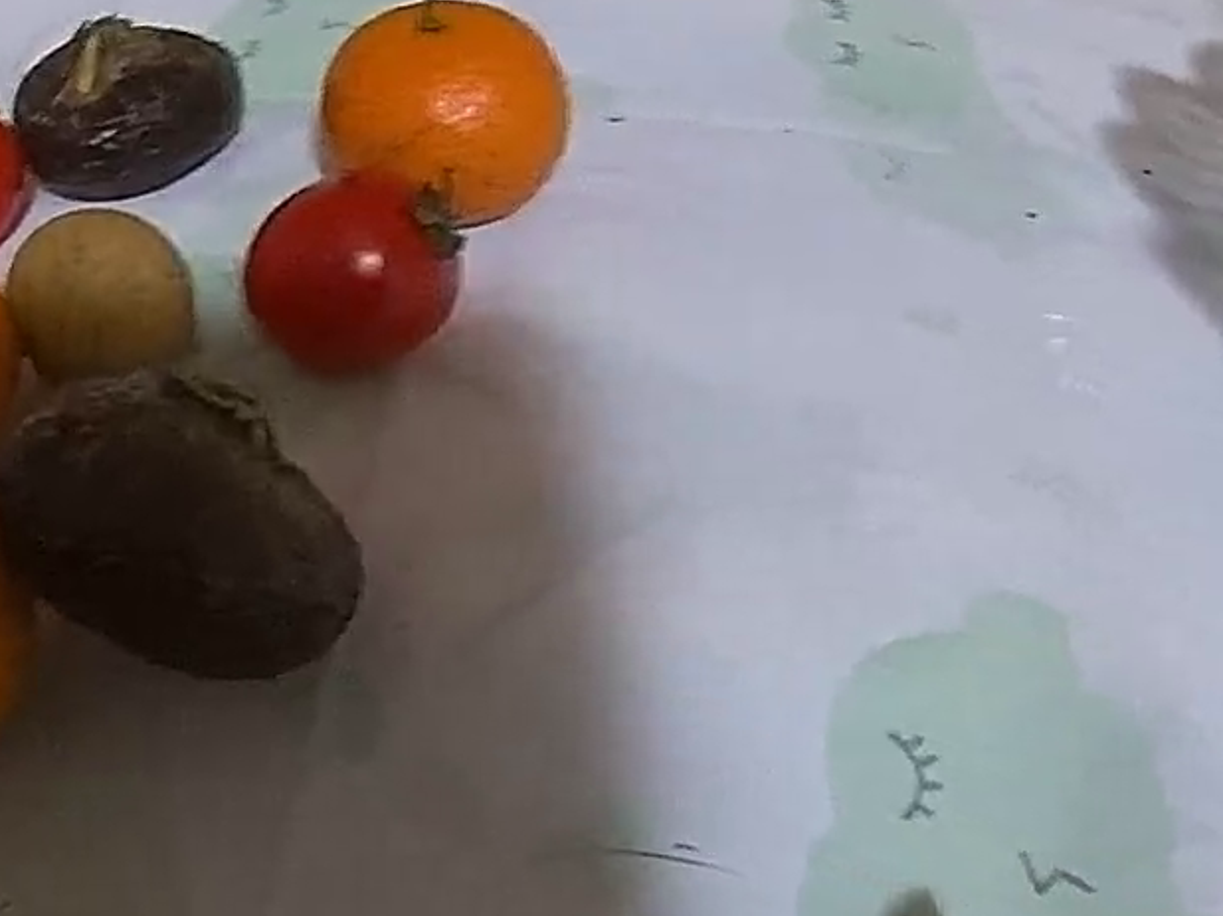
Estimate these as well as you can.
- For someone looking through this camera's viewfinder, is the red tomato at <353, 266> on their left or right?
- Left
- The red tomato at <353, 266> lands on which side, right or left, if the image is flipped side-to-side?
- Right
